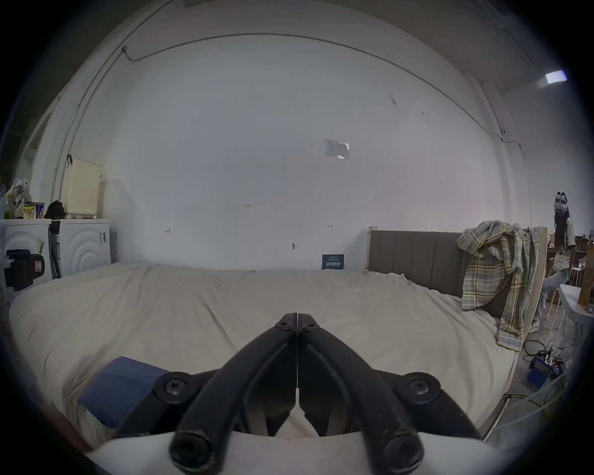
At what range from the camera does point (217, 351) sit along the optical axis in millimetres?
335

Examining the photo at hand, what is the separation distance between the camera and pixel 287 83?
1.193 metres

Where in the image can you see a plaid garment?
(495, 276)

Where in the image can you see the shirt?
(120, 387)

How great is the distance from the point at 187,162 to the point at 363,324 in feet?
4.881

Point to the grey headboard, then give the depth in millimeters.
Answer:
(415, 257), 771 millimeters

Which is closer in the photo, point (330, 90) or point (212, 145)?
point (212, 145)

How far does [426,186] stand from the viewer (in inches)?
57.56

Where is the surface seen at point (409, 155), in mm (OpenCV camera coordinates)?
(1136, -829, 1417)

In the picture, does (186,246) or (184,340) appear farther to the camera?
(186,246)

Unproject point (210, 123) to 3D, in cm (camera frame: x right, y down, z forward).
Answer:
(-69.8, -92.2, 110.9)

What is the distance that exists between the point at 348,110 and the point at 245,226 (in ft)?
4.536

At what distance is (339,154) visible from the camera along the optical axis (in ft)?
4.274

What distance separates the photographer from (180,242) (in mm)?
1133

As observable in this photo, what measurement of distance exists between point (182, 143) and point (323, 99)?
1.266 m

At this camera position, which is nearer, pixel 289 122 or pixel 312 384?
pixel 312 384

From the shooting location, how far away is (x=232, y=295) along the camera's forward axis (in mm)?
676

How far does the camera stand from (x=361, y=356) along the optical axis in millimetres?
342

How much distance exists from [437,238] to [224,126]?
5.171ft

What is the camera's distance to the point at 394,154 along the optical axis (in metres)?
1.389
